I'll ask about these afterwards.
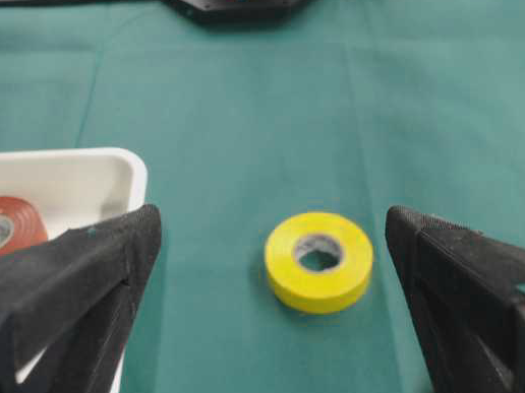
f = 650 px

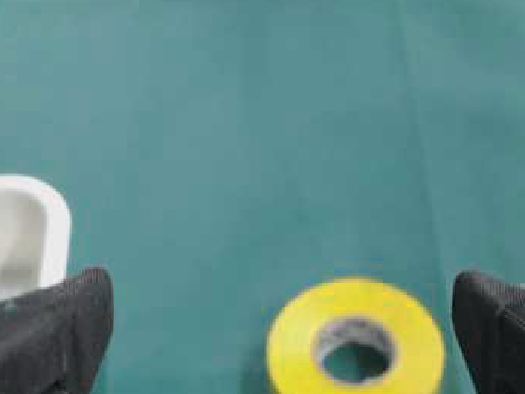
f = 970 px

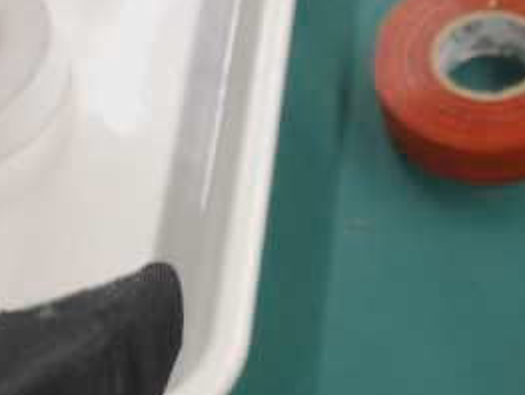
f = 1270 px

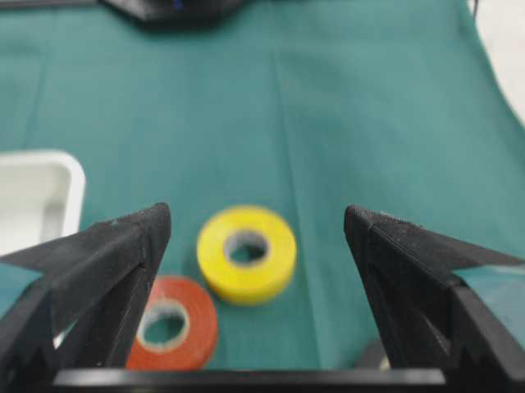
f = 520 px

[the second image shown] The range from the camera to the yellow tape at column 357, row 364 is 0.426 m.
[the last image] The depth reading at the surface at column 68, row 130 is 0.494 m.
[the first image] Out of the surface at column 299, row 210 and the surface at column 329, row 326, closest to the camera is the surface at column 329, row 326.
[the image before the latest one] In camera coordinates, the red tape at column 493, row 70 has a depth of 0.414 m.
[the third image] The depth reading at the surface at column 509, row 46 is 0.413 m.
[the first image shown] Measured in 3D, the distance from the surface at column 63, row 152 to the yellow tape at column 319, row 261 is 0.208 m.
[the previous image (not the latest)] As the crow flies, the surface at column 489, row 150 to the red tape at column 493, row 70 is 0.048 m.
